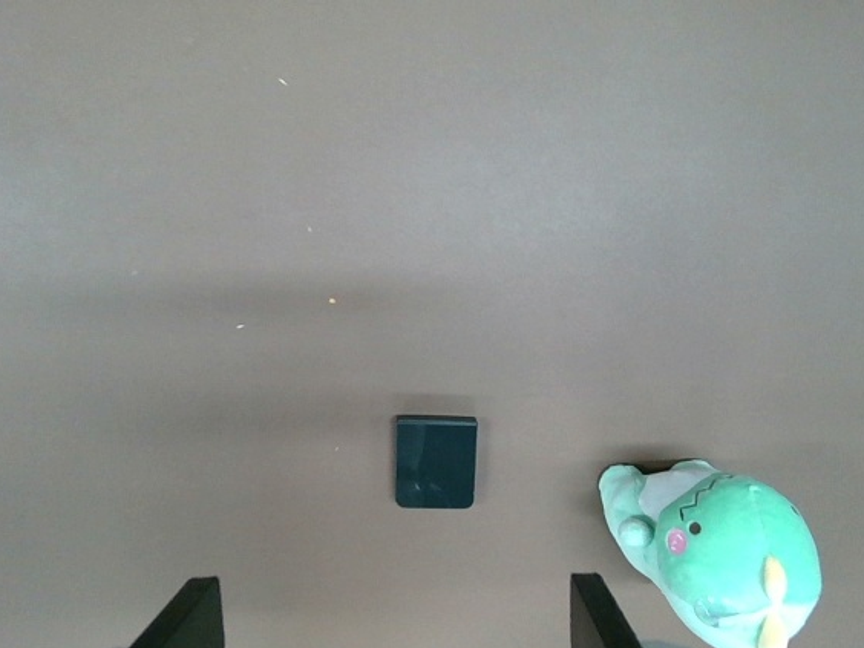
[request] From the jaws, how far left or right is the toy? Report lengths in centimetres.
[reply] 20.0 to the right
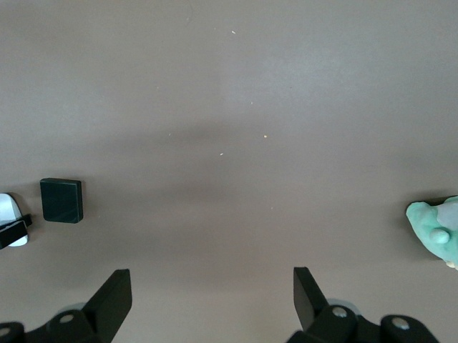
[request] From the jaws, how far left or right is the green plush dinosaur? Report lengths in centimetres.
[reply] 33.5 to the right
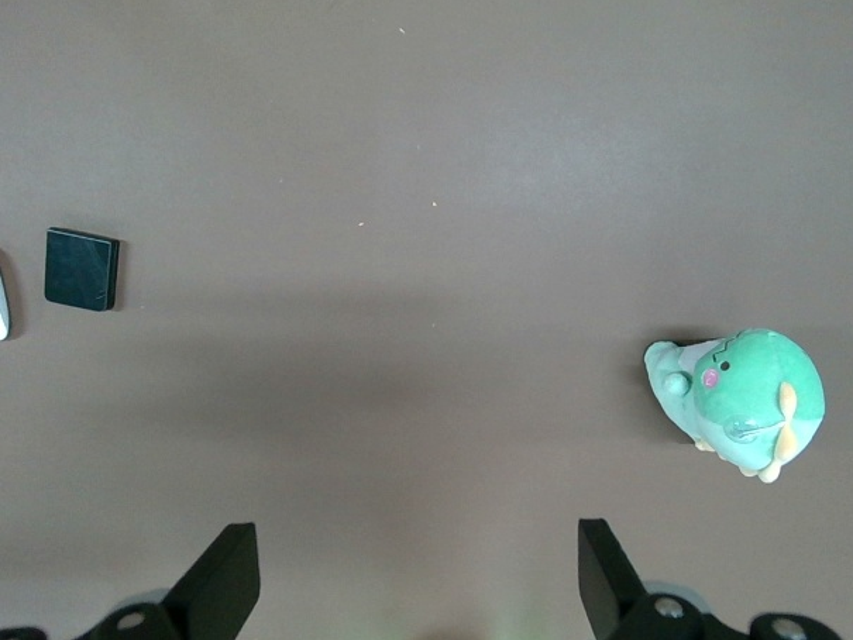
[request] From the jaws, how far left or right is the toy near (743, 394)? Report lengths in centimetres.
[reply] 25.6 to the right
